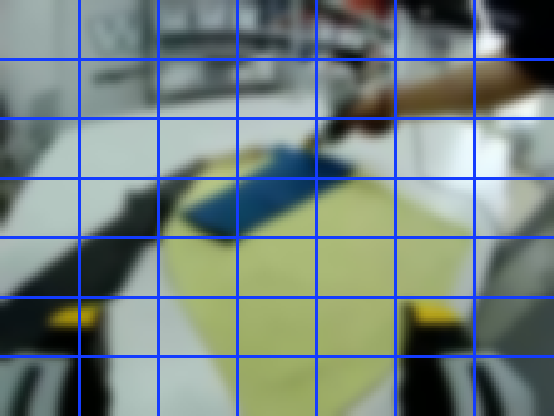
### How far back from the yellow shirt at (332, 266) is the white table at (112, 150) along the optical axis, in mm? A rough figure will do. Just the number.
251

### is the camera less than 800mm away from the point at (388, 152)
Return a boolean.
true

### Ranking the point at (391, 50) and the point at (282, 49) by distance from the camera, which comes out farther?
point at (391, 50)

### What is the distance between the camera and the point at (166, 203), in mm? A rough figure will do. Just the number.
315

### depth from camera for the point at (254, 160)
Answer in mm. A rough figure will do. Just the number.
454

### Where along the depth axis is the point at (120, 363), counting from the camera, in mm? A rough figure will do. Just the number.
139

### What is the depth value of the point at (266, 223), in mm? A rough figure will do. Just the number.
304

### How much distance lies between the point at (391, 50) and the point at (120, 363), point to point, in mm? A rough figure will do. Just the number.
5316

